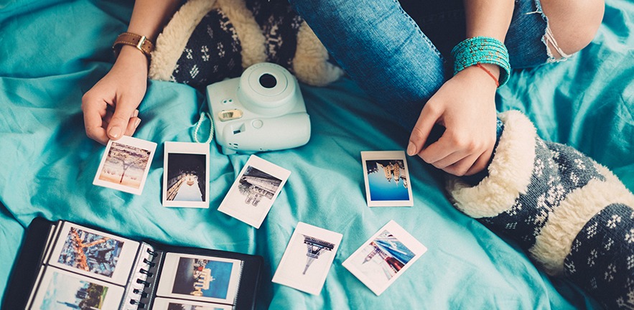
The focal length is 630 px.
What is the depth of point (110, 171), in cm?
70.5
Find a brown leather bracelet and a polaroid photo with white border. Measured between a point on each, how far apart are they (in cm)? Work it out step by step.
Brown leather bracelet: at (133, 42), depth ≈ 77.7 cm
Polaroid photo with white border: at (94, 253), depth ≈ 66.9 cm
Gap in the image plane ≈ 24.4 cm
Depth gap = 77.7 − 66.9 = 10.8 cm
Straight-line distance = √(gap in the image plane² + depth gap²) = √(24.4² + 10.8²) = 26.7 cm
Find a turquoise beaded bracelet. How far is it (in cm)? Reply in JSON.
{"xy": [482, 55], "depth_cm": 70.4}
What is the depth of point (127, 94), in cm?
74.4
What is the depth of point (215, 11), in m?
0.83
